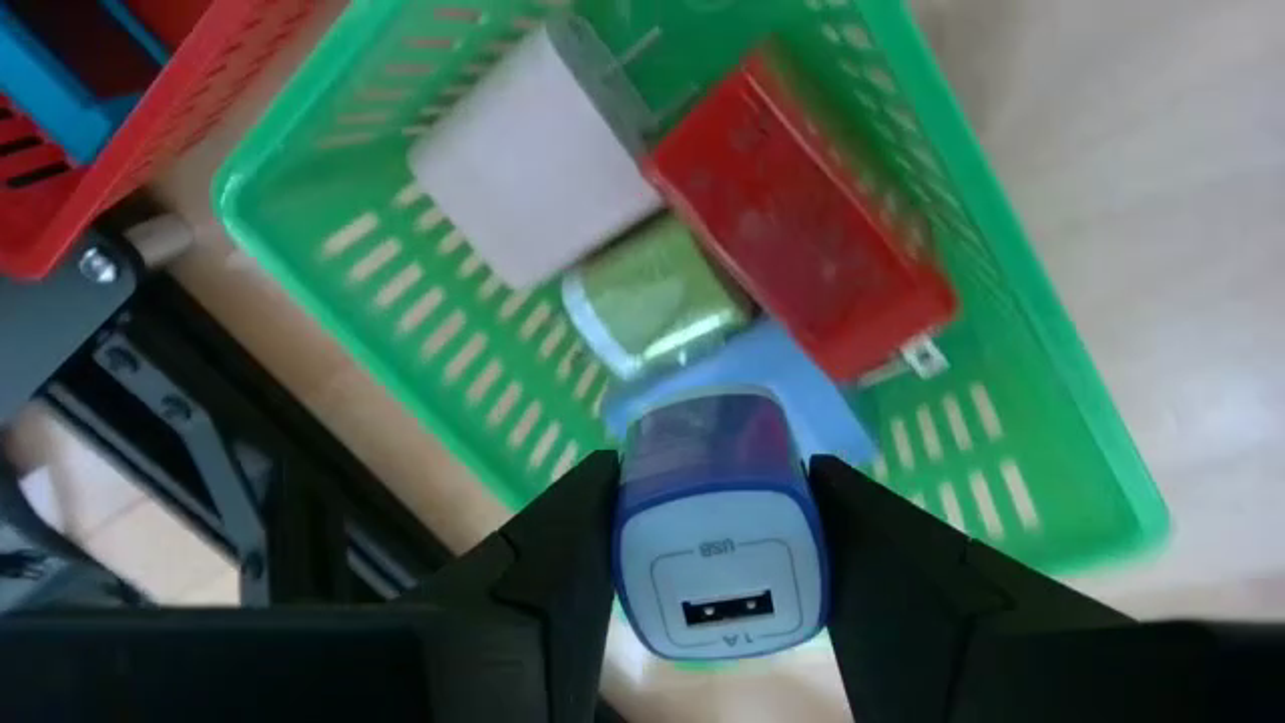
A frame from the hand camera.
Q: I need to know whether the blue-and-white plastic USB charger block located at 719,571 is too wide for fingers that open to 6.5 cm. Is it? Format: JSON
A: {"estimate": false}
Q: which way would the green slotted plastic basket located at 1006,444 have to go, left or right, to be in the middle of the frame horizontally? Format: JSON
A: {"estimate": "left"}
Q: to bring the green slotted plastic basket located at 1006,444 to the blue-and-white plastic USB charger block located at 719,571, closer to camera or farther from camera? Format: JSON
A: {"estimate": "closer"}
Q: What horizontal direction, left or right, takes the blue-and-white plastic USB charger block located at 719,571 to the green slotted plastic basket located at 1006,444 in this picture? Format: JSON
A: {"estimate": "right"}
